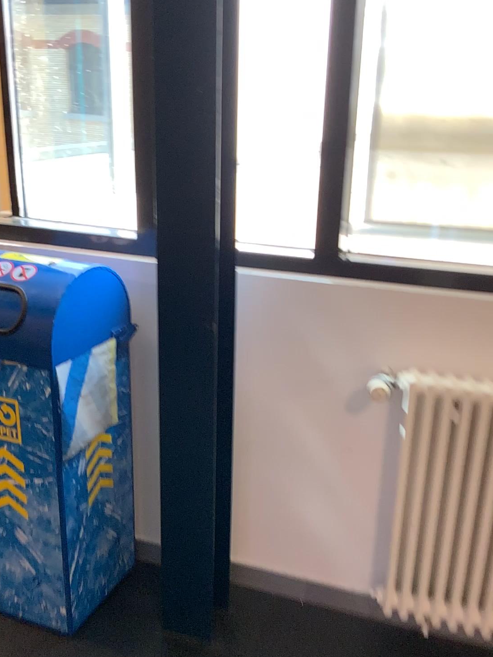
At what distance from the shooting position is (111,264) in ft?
6.91

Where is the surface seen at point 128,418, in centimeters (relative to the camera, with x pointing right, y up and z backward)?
(-36, -28, -217)

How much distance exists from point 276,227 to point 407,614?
1202 mm

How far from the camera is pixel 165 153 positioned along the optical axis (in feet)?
5.53

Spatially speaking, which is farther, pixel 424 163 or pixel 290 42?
pixel 424 163

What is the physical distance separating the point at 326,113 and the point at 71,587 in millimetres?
1469

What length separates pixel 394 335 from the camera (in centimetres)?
192

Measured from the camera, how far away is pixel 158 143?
1.70 metres

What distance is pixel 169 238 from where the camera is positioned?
174 centimetres

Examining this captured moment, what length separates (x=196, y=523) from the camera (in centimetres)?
197

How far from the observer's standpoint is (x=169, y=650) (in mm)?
2060

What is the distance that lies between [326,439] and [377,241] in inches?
23.2

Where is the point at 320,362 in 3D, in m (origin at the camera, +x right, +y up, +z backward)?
(0.21, -0.10, -2.02)

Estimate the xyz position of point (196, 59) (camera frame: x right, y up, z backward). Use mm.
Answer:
(-113, 601, -1615)

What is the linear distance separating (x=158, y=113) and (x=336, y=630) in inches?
62.1

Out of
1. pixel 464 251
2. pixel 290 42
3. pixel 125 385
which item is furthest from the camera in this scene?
pixel 125 385

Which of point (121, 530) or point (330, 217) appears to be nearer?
point (330, 217)

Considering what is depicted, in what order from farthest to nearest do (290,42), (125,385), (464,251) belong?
(125,385)
(464,251)
(290,42)

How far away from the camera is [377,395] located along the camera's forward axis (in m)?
1.97

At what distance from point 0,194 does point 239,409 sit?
1.06 meters

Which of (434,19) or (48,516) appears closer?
(434,19)

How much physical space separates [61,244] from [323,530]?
3.92 feet

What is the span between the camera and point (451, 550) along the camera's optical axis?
199cm
